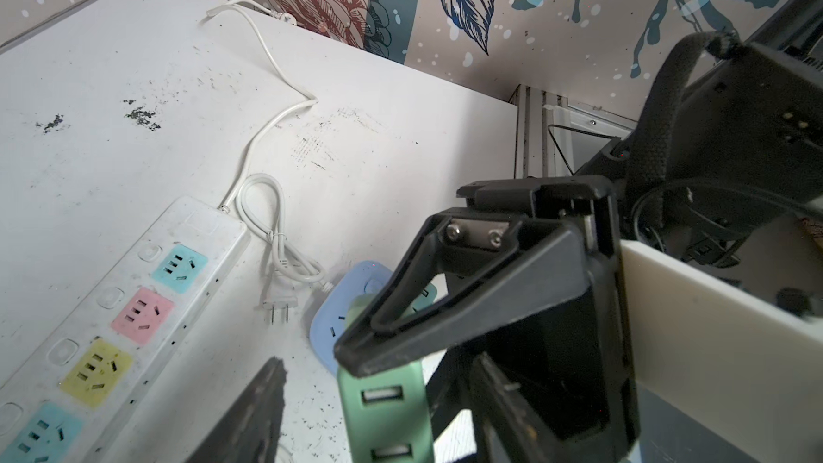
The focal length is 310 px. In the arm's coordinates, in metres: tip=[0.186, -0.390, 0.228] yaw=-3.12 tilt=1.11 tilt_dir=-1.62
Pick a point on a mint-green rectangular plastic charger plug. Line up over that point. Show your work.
Mint-green rectangular plastic charger plug: at (386, 425)
Where the gripper would land: (374, 371)
Gap right in the image ≈ 0.005 m
Gap up in the image ≈ -0.012 m
Image right, in the arm's axes = (cos(yaw), sin(yaw)) = (cos(-3.12), sin(-3.12)) = (-1.000, -0.022)
Image up, in the arm's axes = (-sin(yaw), cos(yaw)) = (0.022, -1.000)
Move = gap right × image right + gap up × image up = 0.005 × (-1.000, -0.022) + (-0.012) × (0.022, -1.000) = (-0.005, 0.012) m
Target = tip + move = (0.186, -0.390) + (-0.005, 0.012) = (0.181, -0.378) m
Length of the move = √((-0.005)² + 0.012²) = 0.013 m
Lined up to begin with (within 0.02 m)? 0.013 < 0.02, so yes
